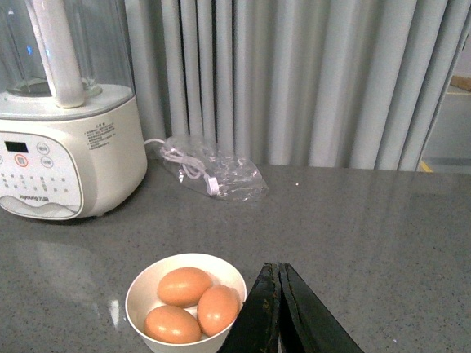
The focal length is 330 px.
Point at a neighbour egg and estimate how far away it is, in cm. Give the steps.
Pixel: (169, 324)
Opposite edges: (144, 324), (197, 324)
Size in the image = 197 - 144 = 53 px
True size: about 5.0 cm
Distance = focal length * true size / size in the image = 330 * 5.0 / 53 = 31.1 cm
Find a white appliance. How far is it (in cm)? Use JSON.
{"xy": [64, 155], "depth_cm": 42.2}
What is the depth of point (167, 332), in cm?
29.6
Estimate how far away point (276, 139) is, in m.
0.70
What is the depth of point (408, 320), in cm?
35.7
